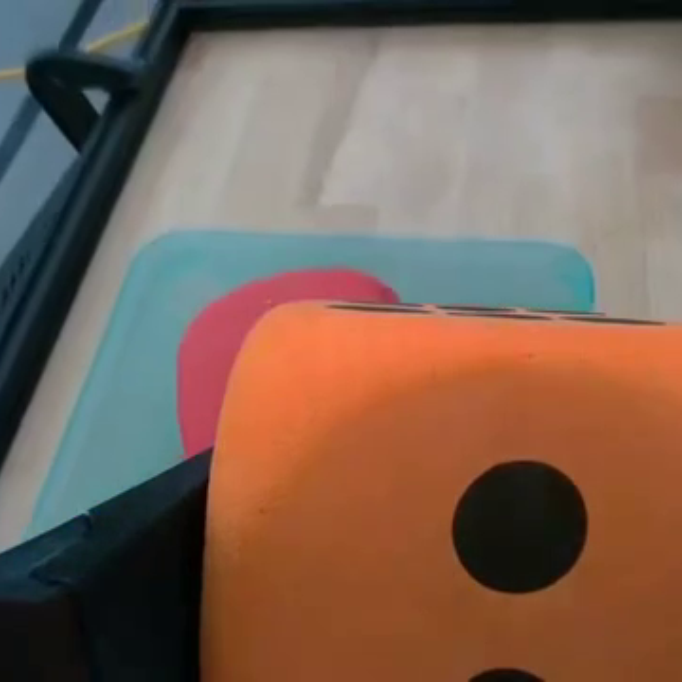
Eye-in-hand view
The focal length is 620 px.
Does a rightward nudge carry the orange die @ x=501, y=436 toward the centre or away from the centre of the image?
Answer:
Away from the centre
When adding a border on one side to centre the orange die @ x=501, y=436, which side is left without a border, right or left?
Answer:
Left
